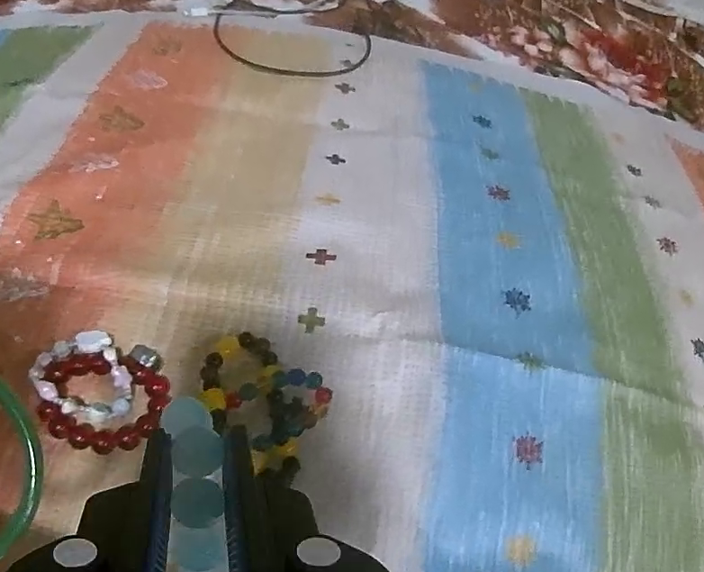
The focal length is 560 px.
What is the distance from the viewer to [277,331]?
327mm

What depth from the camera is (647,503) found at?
297mm

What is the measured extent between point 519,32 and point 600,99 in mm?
150

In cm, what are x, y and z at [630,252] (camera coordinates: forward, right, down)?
(45.0, 25.2, -3.1)

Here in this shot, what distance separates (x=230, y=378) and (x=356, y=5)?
1.855ft

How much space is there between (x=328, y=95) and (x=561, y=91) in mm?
316

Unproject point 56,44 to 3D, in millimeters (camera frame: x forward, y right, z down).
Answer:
(524, -319, -285)

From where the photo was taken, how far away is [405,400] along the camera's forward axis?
12.25 inches

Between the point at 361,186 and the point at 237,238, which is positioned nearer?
the point at 237,238

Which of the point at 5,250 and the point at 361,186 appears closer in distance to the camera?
the point at 5,250

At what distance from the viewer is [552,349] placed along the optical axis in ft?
1.171

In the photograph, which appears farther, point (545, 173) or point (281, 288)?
point (545, 173)

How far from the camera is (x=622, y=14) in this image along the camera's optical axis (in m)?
0.756

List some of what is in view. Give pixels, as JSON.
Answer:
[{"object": "pale blue bead bracelet", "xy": [199, 502]}]

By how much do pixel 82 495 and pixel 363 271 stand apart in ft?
0.732

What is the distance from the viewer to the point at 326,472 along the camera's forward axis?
0.907 feet

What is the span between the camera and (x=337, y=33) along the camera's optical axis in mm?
610

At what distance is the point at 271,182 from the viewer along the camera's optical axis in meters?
0.414
